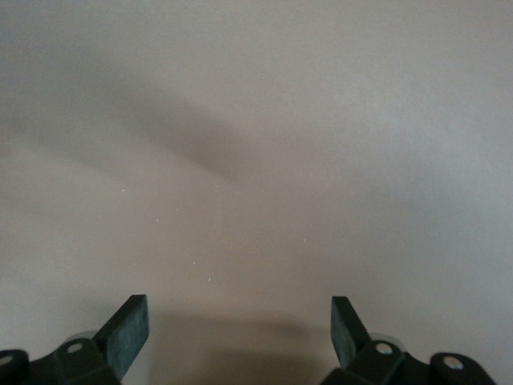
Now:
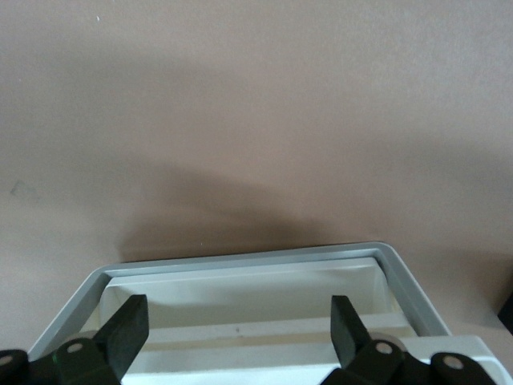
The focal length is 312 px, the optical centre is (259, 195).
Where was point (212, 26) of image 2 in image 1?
[282, 296]
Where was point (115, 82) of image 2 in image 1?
[206, 308]
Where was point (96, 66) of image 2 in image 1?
[196, 298]
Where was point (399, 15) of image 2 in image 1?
[391, 313]
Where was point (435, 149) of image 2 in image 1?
hidden
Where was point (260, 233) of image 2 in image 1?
out of view
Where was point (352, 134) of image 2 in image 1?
hidden
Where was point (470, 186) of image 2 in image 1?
out of view
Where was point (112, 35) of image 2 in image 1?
[215, 287]
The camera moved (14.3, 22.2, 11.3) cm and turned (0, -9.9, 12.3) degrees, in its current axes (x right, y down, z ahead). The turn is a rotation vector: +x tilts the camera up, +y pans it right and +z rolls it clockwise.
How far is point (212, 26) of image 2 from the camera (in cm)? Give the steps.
Match in image 1: (282, 296)
Lens distortion: small
Corrected for the turn = (282, 296) rotated by (0, 9.9, -12.3) degrees = (359, 286)
Parallax in y = 286 - 26 = 260 px
Pixels from centre = 286 - 195 = 91 px
Depth = (focal length * move down - pixels from centre * move ahead) / parallax = (312 * 22.2 - 91 * 11.3) / 260 = (6926.4 - 1028.3) / 260 = 5898.1 / 260 = 22.7 cm
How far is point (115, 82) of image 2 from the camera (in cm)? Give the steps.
Match in image 1: (206, 308)
Lens distortion: small
Corrected for the turn = (206, 308) rotated by (0, 9.9, -12.3) degrees = (285, 310)
Parallax in y = 310 - 82 = 228 px
Pixels from centre = 310 - 195 = 115 px
Depth = (focal length * move down - pixels from centre * move ahead) / parallax = (312 * 22.2 - 115 * 11.3) / 228 = (6926.4 - 1299.5) / 228 = 5626.9 / 228 = 24.7 cm
